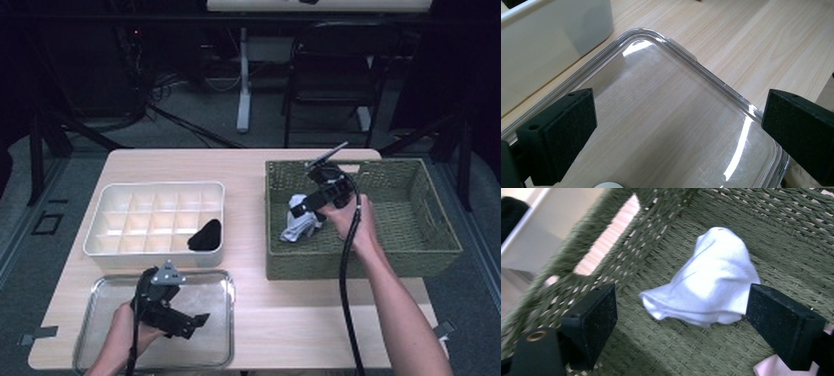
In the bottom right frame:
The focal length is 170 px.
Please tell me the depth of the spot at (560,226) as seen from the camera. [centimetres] approximately 21 cm
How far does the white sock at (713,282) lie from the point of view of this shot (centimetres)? approximately 14 cm
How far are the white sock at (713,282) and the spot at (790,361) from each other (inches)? approximately 3 in
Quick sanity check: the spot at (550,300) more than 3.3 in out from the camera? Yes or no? yes
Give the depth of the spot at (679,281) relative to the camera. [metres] approximately 0.16 m
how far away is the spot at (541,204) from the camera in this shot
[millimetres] approximately 176 mm
